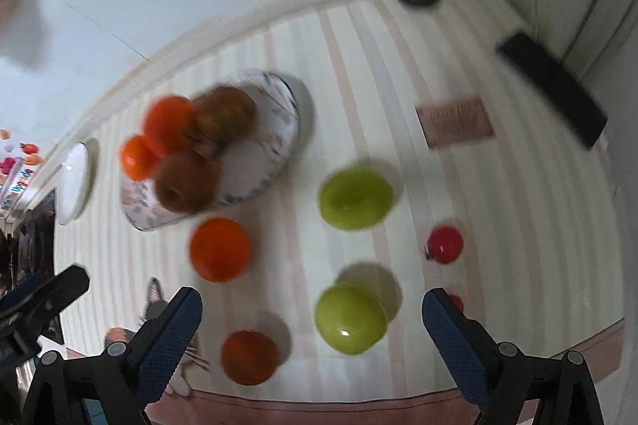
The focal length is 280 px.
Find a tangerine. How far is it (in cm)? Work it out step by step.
Pixel: (219, 250)
Endpoints: (205, 221), (233, 278)
Apparent size = √((233 − 205)² + (278 − 221)²) = 64 px
Real size ≈ 6.0 cm
Distance = focal length × real size / apparent size = 280 × 6.0 / 64 = 26.2 cm
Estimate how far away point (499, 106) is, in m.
0.224
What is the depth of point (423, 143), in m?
0.244
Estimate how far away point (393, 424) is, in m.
0.205
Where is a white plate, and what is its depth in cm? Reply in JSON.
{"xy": [77, 173], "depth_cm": 43.1}
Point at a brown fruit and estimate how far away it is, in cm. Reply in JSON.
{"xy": [187, 179], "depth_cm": 24.6}
